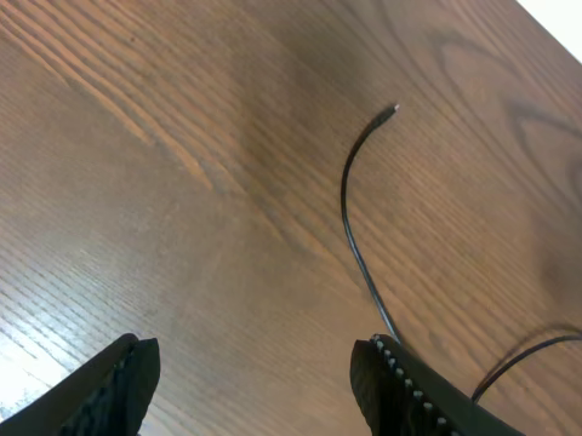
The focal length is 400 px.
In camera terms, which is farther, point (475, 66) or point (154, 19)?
point (475, 66)

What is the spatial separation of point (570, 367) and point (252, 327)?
345 mm

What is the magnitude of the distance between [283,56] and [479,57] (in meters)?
0.210

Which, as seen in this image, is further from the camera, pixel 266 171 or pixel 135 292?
pixel 266 171

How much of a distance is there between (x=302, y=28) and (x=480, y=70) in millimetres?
192

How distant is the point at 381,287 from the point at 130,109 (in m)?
0.266

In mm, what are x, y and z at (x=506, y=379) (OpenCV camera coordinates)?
(212, 161, 407)

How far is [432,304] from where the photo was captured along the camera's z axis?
38.4 cm

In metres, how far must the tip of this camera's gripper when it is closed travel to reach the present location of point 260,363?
0.252

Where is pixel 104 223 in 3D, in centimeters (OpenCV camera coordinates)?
(-14.6, 0.4, 29.6)

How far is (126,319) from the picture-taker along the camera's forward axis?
11.73 inches

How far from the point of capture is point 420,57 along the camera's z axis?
1.289 feet

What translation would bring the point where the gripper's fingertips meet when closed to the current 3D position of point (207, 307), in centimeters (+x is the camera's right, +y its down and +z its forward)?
(-5.9, 3.9, 22.3)

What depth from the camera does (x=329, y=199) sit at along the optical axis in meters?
0.356

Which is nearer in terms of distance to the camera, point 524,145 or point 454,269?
point 454,269

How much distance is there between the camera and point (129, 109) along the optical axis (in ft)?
1.001

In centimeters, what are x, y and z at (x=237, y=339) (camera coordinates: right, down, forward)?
(-4.6, 10.1, 32.4)

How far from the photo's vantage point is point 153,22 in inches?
12.37

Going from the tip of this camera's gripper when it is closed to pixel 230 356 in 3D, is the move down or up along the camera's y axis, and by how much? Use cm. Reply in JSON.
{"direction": "down", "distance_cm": 8.1}

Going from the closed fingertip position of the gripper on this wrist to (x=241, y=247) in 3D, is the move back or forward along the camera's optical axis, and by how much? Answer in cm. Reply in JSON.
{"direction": "forward", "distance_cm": 23.5}

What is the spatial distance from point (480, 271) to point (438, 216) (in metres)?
0.072

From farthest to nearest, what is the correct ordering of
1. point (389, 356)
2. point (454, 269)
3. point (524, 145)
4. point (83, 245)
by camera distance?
point (524, 145) → point (454, 269) → point (83, 245) → point (389, 356)

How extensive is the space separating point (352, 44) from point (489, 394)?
1.188 feet

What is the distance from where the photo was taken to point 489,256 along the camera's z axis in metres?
0.408

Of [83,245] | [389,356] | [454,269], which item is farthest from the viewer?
[454,269]

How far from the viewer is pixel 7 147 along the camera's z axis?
0.276 metres

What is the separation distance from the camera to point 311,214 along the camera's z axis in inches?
13.78
